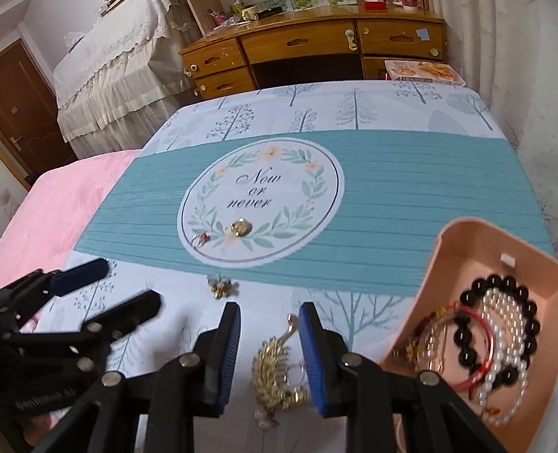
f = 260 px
**Question:** Determine whether the table @ <397, 161> is positioned farther from the camera than the pink tray @ <478, 246>.
**Answer:** yes

**Question:** How much more remote from the camera is the wooden desk @ <311, 49> than the gold leaf brooch @ <274, 371> (inches)? Leave out the unit.
**Answer:** 27.9

**Question:** Less than 50 inches from the camera: is that where the pink quilt @ <53, 221> is?
**Answer:** yes

**Question:** Find the difference in distance from the camera, the surface at <420, 78> versus the surface at <207, 211>. (in inches) Leave out the unit.
**Answer:** 11.7

**Question:** Does the surface at <189, 119> sit beyond the 9.4 inches mark from the camera?
**Answer:** yes

